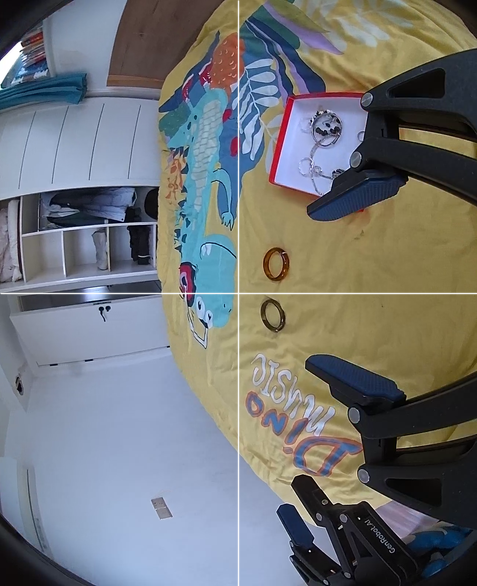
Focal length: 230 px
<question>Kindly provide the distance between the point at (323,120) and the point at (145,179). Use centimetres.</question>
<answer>~145.8 centimetres</answer>
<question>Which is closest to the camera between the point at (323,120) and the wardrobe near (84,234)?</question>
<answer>the point at (323,120)</answer>
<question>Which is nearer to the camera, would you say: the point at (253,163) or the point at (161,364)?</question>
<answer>the point at (253,163)</answer>
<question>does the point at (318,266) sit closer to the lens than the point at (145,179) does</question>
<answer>yes</answer>
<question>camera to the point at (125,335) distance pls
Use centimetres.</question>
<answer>~201.8 centimetres</answer>
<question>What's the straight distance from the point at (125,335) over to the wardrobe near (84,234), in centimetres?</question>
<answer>~107.0 centimetres</answer>
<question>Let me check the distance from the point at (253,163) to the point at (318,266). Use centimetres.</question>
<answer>~31.2 centimetres</answer>
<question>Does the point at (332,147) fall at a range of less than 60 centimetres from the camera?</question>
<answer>yes</answer>
